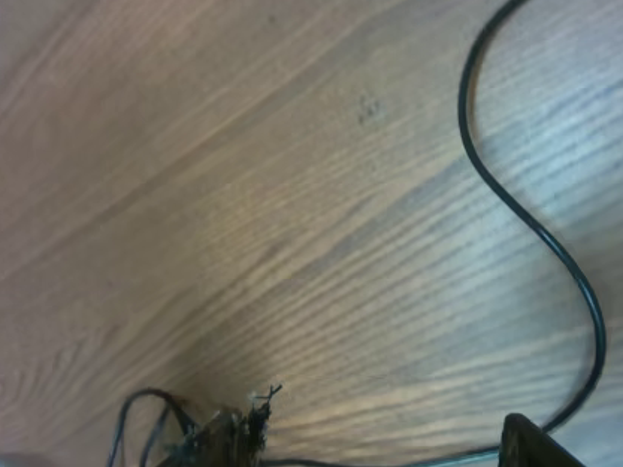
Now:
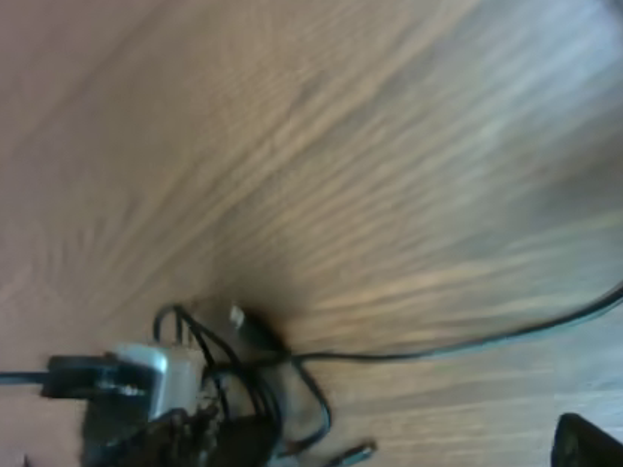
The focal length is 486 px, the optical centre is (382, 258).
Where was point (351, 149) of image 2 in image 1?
[308, 293]
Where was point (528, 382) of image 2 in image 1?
out of view
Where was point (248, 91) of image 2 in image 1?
[227, 243]
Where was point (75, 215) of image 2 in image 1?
[55, 337]
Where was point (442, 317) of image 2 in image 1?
[381, 436]
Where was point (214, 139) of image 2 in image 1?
[194, 278]
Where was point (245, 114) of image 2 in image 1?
[223, 260]
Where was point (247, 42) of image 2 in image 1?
[230, 206]
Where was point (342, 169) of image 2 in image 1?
[301, 308]
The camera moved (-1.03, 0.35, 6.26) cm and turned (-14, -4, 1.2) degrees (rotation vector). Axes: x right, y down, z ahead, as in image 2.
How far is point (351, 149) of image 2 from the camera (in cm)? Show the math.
In image 1: (308, 293)
Lens distortion: small
Corrected for the turn = (308, 293) rotated by (14, 4, -1.2) degrees = (341, 175)
Shift in y = 175 − 149 = 26 px
Pixels from centre = 175 − 258 = -83 px
Depth = (focal length × move down − pixels from centre × move ahead) ÷ shift = (486 × 0.35 − (-83) × 6.26) ÷ 26 = (170.1 − (-519.58)) ÷ 26 = 689.68 ÷ 26 = 26.5 cm
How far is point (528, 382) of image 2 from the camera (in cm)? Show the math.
In image 1: out of view, so can't triangulate
Depth ≈ 26.5 cm
